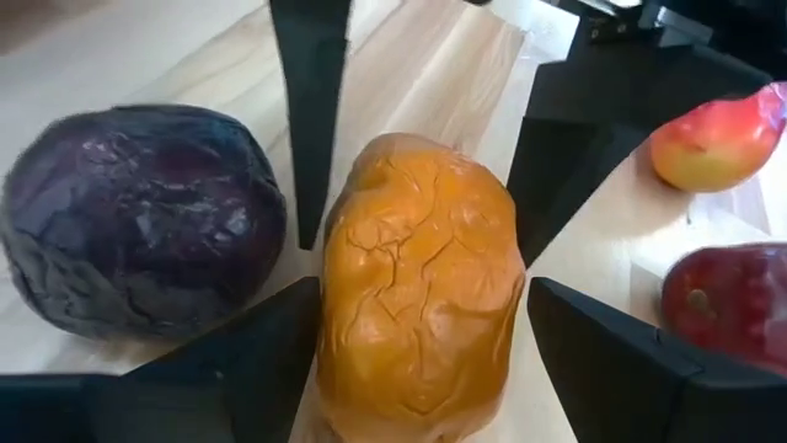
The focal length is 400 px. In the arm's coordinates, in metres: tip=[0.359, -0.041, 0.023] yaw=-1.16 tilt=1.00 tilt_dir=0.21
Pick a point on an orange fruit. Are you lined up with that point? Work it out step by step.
Orange fruit: at (418, 283)
Where the gripper would land if it went straight down: (433, 295)
Error right in the image ~ -0.011 m
Error up in the image ~ -0.008 m (measured parallel to the ground, though from here the point appears above the landing spot)
Image right, in the arm's axes = (cos(yaw), sin(yaw)) = (cos(-1.16), sin(-1.16)) = (0.399, -0.917)
Image up, in the arm's axes = (-sin(yaw), cos(yaw)) = (0.917, 0.399)
Move = error right * image right + error up * image up = -0.011 * (0.399, -0.917) + (-0.008) * (0.917, 0.399) = (-0.012, 0.007) m
Target = tip + move = (0.359, -0.041) + (-0.012, 0.007) = (0.347, -0.034) m
Length of the move = sqrt((-0.012)**2 + 0.007**2) = 0.014 m
Lined up (within 0.02 m)? 0.014 < 0.02, so yes
